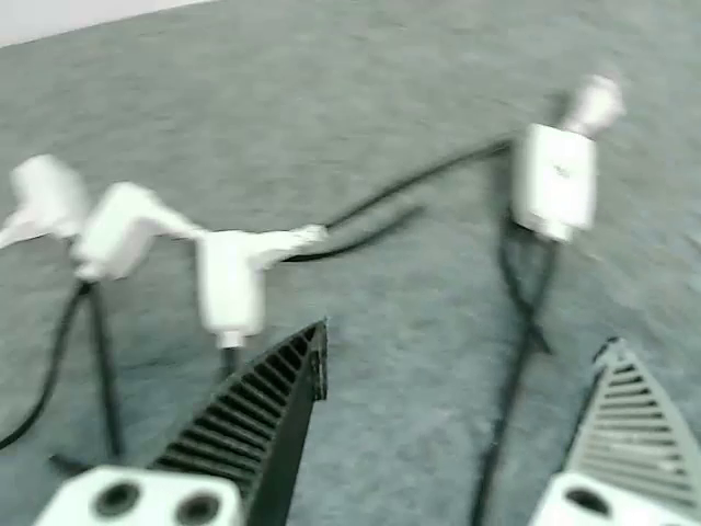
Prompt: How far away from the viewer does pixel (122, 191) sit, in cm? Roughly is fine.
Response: 27

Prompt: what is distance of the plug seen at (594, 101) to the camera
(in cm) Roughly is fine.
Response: 26

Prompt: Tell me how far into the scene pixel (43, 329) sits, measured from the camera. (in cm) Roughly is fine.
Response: 27

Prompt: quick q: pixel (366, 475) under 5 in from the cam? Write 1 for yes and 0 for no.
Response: 0

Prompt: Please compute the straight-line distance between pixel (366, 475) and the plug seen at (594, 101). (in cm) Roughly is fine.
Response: 22

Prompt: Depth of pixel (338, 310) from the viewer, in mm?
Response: 243

